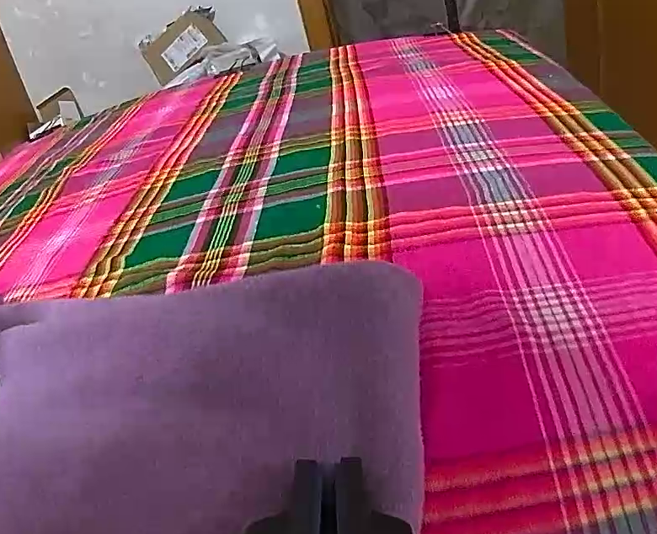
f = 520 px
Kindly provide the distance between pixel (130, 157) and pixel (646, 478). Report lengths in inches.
18.4
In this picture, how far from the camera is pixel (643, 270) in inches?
7.4
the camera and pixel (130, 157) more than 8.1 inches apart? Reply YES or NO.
YES
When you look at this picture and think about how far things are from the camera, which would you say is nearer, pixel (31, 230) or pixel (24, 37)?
pixel (31, 230)
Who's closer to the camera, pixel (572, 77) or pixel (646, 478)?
pixel (646, 478)
